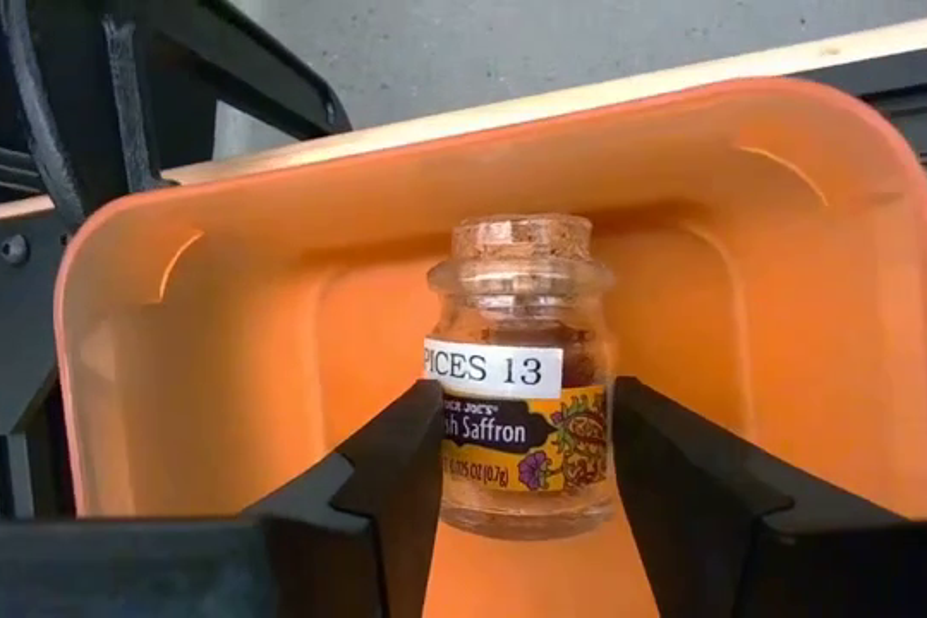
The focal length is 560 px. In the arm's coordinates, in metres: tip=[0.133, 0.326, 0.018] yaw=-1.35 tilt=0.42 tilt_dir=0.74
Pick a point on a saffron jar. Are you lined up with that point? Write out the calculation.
Saffron jar: pixel (515, 404)
Going straight down, the gripper lands at: (521, 411)
Gap right in the image ≈ 0.002 m
Gap up in the image ≈ 0.004 m
Image right, in the arm's axes = (cos(yaw), sin(yaw)) = (cos(-1.35), sin(-1.35)) = (0.219, -0.976)
Image up, in the arm's axes = (-sin(yaw), cos(yaw)) = (0.976, 0.219)
Move = gap right × image right + gap up × image up = 0.002 × (0.219, -0.976) + 0.004 × (0.976, 0.219) = (0.004, -0.001) m
Goal = tip + move = (0.133, 0.326) + (0.004, -0.001) = (0.137, 0.325) m
Length of the move = √(0.004² + (-0.001)²) = 0.004 m
Lined up (within 0.02 m)? 0.004 < 0.02, so yes
